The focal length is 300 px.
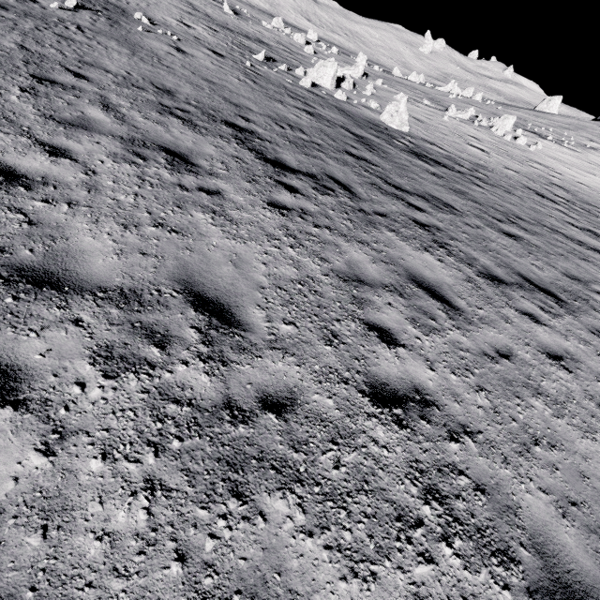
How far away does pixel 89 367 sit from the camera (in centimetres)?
265

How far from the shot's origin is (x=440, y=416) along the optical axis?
3584 millimetres

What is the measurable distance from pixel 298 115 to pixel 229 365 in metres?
11.6

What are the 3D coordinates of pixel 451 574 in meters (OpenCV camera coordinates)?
(1.24, 2.25, 2.47)

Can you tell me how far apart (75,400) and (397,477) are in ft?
9.64

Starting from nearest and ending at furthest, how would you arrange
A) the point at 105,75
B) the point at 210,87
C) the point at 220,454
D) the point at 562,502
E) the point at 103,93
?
the point at 220,454, the point at 562,502, the point at 103,93, the point at 105,75, the point at 210,87

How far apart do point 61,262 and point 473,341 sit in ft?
19.1

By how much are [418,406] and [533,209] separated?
47.2 ft

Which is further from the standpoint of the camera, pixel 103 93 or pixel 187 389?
pixel 103 93

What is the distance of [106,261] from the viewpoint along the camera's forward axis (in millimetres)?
3539

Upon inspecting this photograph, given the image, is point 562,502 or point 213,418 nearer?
point 213,418

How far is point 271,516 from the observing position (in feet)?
7.65

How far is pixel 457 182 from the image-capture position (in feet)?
41.1

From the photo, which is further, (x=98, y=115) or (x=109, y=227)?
(x=98, y=115)

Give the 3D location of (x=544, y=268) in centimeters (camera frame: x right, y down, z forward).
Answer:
(706, -91, 867)

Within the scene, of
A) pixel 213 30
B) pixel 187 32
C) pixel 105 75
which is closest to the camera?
pixel 105 75

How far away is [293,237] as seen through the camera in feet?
17.4

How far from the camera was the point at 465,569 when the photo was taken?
253 cm

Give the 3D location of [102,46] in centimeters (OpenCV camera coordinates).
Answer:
(-619, -796, 941)

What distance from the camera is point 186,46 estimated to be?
44.4ft

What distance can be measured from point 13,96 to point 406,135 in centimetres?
1607

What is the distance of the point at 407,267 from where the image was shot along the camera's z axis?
595 cm

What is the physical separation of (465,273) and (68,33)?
529 inches
